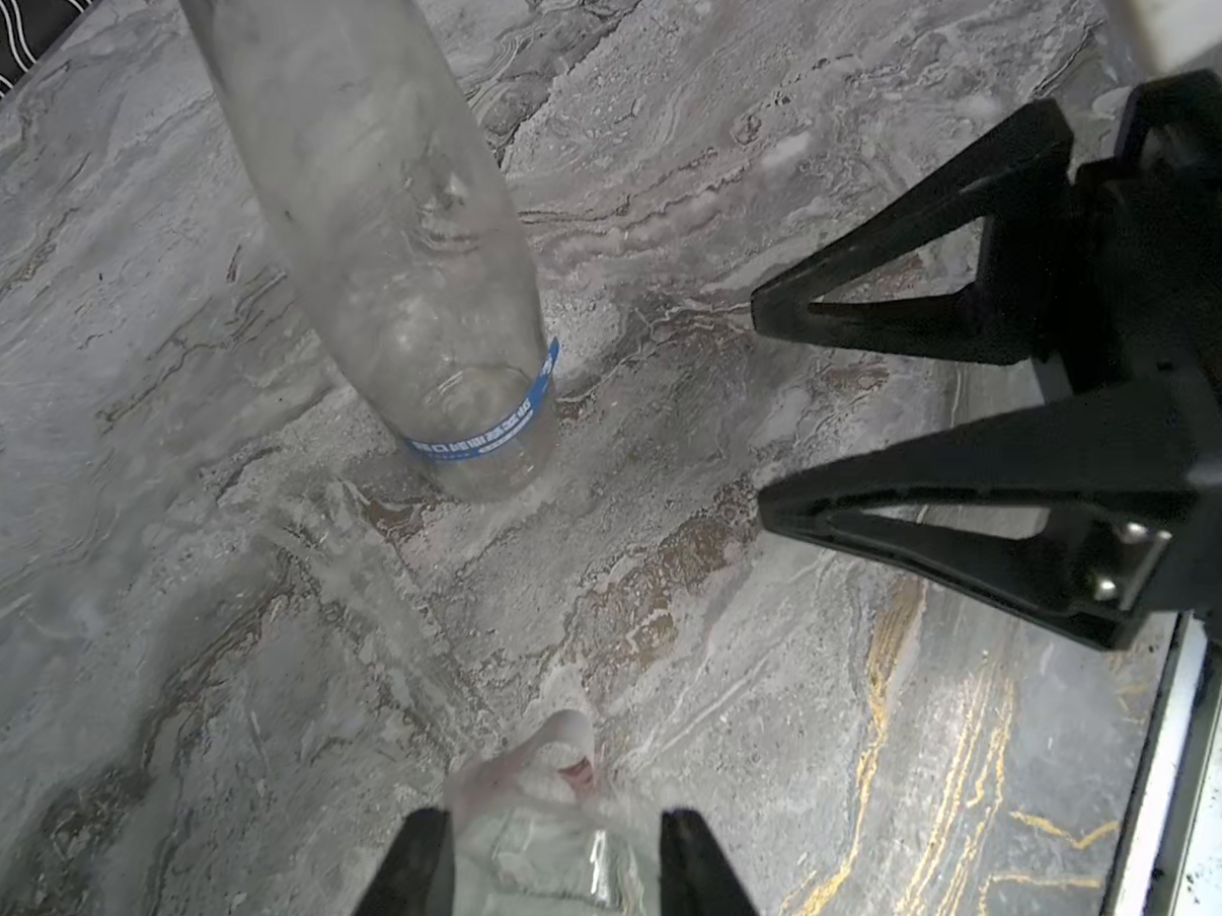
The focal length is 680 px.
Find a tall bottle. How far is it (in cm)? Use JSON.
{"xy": [381, 192], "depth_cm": 16.3}
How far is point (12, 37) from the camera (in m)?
0.470
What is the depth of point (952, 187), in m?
0.166
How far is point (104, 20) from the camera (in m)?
0.465
